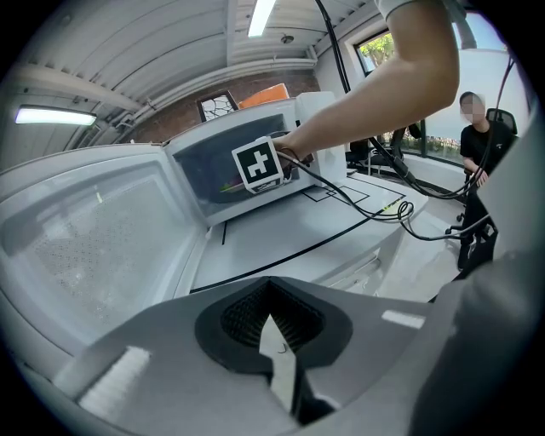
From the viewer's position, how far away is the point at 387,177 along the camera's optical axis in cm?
170.8

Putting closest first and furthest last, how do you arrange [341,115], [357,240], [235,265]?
[341,115]
[357,240]
[235,265]

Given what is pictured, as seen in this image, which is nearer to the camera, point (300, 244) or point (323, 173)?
point (300, 244)

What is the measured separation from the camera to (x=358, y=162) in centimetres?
196.2

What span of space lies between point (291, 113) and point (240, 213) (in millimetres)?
287

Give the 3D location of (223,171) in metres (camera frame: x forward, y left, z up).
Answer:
(0.316, 0.124, 0.116)

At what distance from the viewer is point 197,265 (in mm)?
238

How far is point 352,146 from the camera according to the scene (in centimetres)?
200.7

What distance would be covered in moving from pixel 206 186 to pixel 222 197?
0.05 m

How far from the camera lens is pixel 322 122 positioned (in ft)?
0.52

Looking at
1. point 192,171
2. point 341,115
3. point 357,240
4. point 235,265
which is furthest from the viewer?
point 192,171

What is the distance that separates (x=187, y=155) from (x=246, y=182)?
19.5 cm

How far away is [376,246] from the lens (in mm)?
165

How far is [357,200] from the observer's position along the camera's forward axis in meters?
0.26

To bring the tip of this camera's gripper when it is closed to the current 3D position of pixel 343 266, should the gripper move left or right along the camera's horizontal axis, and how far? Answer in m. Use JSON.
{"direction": "right", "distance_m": 0.094}

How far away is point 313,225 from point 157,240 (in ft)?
0.90

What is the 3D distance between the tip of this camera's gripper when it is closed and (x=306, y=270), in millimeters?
78

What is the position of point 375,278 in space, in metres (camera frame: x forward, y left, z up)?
(0.333, -0.345, -0.207)

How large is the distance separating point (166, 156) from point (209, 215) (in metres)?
0.18

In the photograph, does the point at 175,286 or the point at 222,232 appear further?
the point at 222,232

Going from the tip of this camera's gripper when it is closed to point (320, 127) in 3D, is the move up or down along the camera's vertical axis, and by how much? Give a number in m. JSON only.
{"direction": "up", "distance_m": 0.185}

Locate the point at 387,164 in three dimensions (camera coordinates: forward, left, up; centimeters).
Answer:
(140.9, -166.9, 73.6)

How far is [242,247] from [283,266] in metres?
0.11

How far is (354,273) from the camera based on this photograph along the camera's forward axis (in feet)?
1.04

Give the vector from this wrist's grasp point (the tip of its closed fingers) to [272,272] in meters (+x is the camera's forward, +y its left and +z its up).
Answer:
(0.075, 0.005, -0.032)

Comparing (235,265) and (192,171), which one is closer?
(235,265)

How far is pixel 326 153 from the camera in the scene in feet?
0.98
